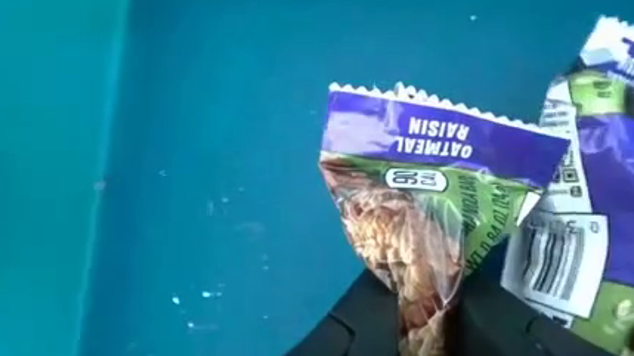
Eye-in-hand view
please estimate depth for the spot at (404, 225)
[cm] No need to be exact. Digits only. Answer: 9
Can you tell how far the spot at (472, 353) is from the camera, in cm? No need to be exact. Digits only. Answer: 7
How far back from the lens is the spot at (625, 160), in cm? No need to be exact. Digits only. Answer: 9
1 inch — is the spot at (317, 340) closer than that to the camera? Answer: No.
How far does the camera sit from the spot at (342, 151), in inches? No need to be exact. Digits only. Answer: 4
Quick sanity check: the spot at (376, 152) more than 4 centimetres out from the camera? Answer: Yes.
